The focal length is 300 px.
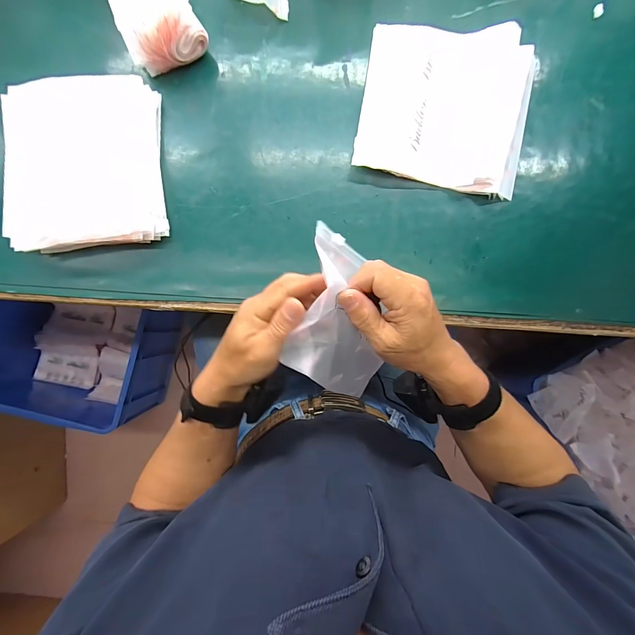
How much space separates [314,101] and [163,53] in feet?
0.607

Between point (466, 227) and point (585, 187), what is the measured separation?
6.34 inches

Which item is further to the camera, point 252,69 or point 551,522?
point 252,69

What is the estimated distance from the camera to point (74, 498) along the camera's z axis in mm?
1096

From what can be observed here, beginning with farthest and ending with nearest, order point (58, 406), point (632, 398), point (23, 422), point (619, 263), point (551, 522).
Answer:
point (58, 406)
point (23, 422)
point (632, 398)
point (619, 263)
point (551, 522)

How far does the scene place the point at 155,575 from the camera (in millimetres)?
212

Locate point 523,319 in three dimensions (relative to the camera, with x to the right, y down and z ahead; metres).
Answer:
(0.259, 0.002, 0.383)

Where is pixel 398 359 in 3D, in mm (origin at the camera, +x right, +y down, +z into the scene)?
(72, 38, 272)

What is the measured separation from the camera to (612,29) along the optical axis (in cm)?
40.0

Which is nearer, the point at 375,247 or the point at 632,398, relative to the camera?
the point at 375,247

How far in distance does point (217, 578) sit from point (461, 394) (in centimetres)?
24.5

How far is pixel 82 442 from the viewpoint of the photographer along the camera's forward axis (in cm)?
112.5

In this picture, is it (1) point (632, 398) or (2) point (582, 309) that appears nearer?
(2) point (582, 309)

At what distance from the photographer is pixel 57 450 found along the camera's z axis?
3.467 ft

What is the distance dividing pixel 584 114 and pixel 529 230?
0.160 metres

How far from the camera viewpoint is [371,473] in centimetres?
27.3

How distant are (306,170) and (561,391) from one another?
0.909 m

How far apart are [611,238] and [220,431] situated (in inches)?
20.41

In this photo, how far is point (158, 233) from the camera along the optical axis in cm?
36.6

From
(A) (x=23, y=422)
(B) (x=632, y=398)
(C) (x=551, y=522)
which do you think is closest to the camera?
(C) (x=551, y=522)

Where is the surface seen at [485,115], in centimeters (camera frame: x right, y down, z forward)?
(21.0, -25.2, 38.0)

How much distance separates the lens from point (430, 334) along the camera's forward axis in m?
0.263

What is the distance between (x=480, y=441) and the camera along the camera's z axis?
317 millimetres
